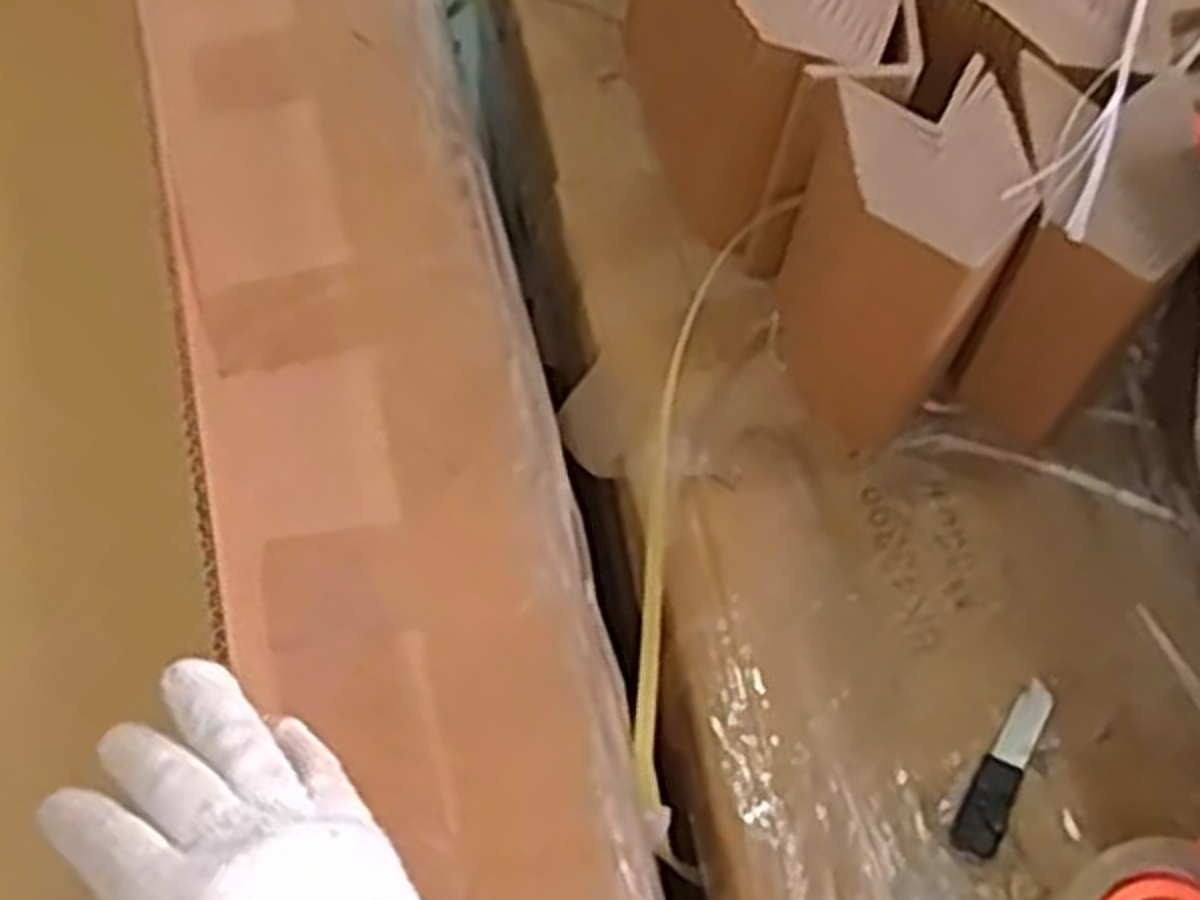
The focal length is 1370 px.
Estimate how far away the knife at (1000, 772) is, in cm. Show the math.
Edge pixels: (1037, 681), (965, 858)
Real size across the view ≈ 9.7 cm
Size in the image = sqrt((1037 - 965)^2 + (858 - 681)^2) = 191 px
Distance from the camera = focal length * real size / size in the image = 1370 * 9.7 / 191 = 69.6 cm
